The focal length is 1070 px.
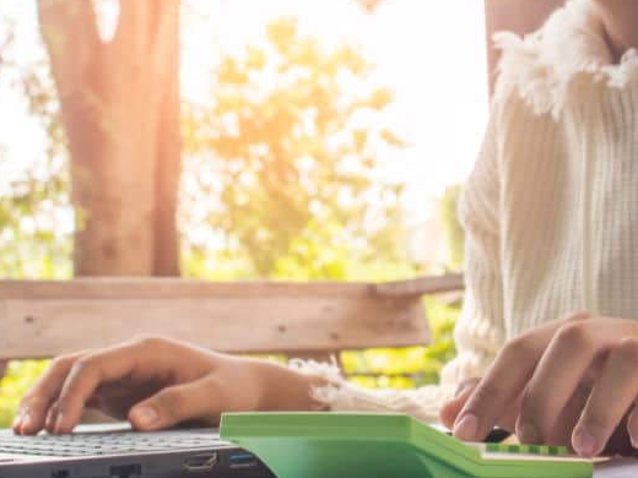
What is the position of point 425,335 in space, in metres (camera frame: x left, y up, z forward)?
(-0.26, -0.23, 2.56)

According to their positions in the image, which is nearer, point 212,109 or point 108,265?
point 108,265

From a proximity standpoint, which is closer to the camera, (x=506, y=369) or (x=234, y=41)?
(x=506, y=369)

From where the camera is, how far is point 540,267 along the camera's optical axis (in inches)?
58.1

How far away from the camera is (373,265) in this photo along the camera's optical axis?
6001mm

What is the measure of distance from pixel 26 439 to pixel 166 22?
10.8ft

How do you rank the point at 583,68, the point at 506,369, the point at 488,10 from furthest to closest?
1. the point at 488,10
2. the point at 583,68
3. the point at 506,369

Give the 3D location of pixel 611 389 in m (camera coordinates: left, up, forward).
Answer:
(-0.16, -0.08, 0.58)

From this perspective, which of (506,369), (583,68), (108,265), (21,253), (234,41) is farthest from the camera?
(234,41)

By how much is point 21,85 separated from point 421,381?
1.94m

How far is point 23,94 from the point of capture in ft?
13.1

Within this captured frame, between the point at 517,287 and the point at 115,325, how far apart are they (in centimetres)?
87

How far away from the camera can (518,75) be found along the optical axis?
1.49 meters

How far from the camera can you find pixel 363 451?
1.47ft

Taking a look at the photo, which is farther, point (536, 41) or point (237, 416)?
point (536, 41)

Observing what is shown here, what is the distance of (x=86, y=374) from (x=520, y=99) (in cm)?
87

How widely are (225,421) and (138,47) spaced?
3.51 meters

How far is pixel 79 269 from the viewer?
369 centimetres

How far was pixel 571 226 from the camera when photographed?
4.73 feet

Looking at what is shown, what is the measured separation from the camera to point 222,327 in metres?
2.18

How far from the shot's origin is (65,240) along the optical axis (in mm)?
4303

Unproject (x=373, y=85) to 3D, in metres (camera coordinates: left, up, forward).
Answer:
(-0.32, 0.90, 6.25)

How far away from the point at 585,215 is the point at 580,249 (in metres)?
0.05
